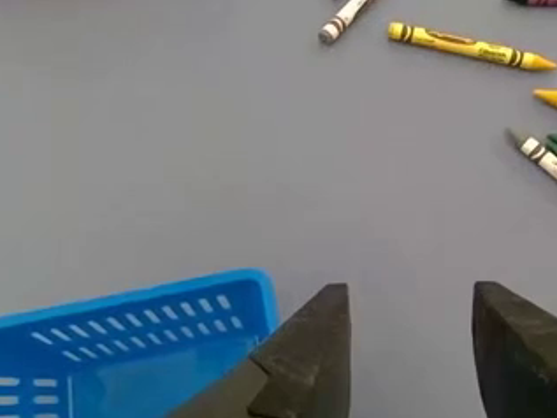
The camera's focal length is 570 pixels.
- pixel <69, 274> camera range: 28.3 cm.
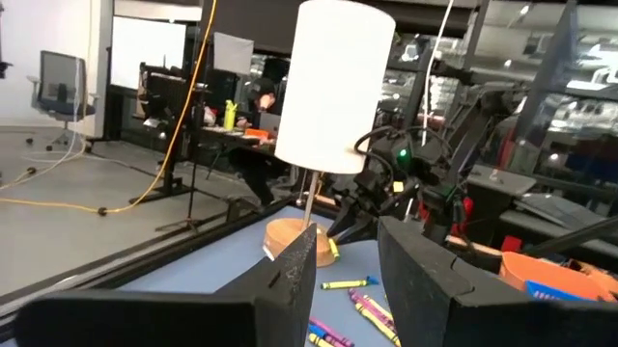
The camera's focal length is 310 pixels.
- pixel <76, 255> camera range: 176.9 cm.
